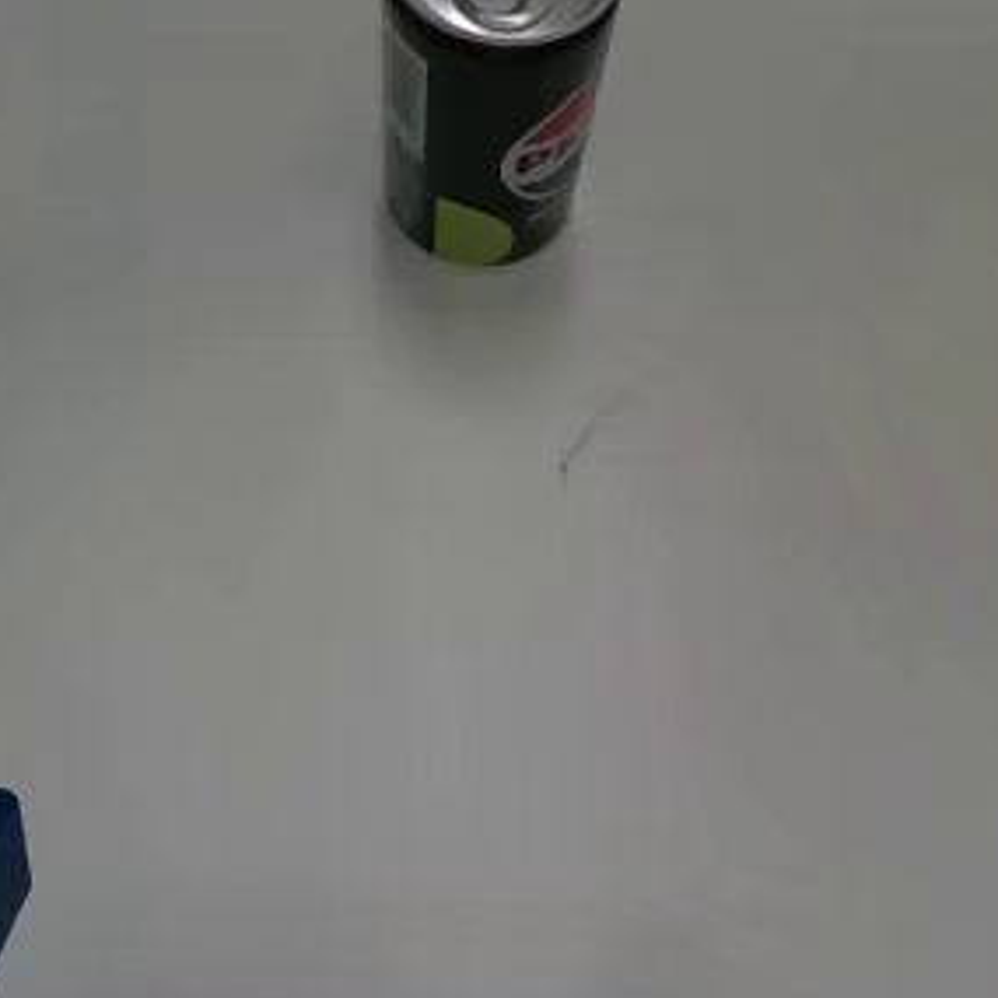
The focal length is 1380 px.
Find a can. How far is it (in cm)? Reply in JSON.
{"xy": [502, 1], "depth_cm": 28.0}
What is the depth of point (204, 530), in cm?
33.7
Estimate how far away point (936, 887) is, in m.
0.33
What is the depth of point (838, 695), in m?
0.34
